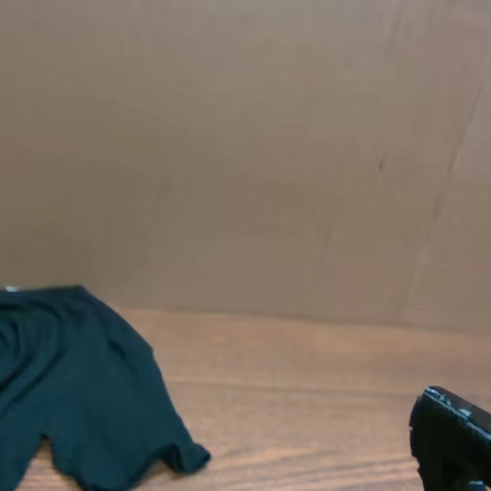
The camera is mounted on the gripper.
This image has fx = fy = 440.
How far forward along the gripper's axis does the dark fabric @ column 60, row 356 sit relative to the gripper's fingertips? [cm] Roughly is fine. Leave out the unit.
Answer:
31
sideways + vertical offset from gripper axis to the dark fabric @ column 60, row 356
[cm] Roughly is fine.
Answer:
left 16 / down 25
